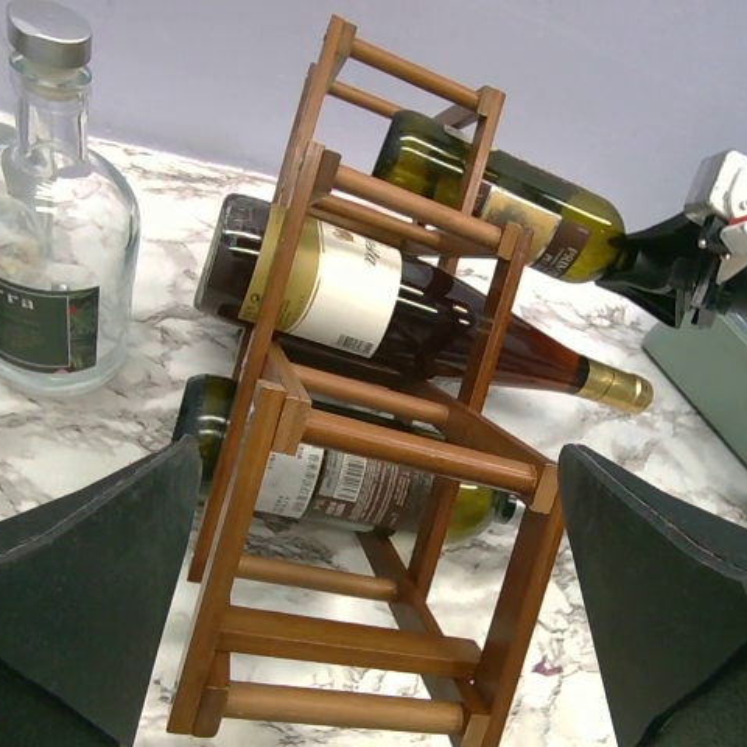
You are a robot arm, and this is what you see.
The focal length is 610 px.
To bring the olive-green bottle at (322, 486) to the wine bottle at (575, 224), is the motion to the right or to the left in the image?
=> right
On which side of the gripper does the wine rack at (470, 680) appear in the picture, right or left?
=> right
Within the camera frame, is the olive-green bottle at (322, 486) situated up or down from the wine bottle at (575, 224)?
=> down
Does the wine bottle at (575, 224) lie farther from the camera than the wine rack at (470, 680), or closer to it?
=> farther
